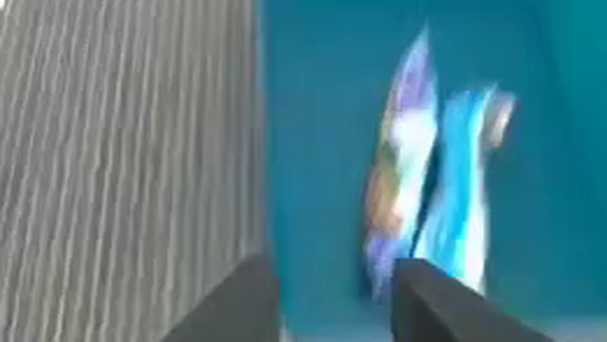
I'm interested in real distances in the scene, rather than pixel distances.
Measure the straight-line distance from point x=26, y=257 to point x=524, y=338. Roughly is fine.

33 cm.

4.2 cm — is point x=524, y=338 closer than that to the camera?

No.

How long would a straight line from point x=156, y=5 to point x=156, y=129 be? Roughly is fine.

9 cm.

